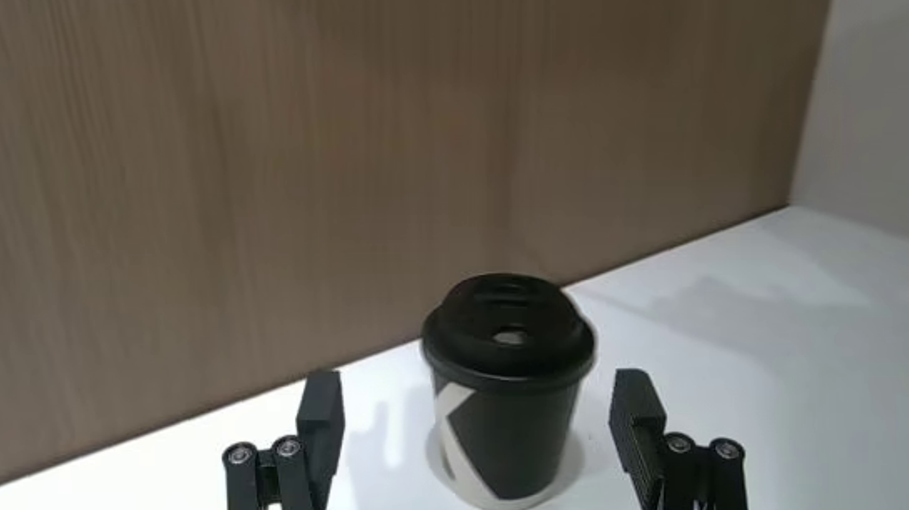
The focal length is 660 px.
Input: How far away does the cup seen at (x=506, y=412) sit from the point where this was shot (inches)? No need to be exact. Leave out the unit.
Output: 12
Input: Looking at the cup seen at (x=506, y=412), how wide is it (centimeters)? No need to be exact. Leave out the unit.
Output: 8
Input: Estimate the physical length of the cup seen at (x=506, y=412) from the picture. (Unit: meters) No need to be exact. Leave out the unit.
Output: 0.12
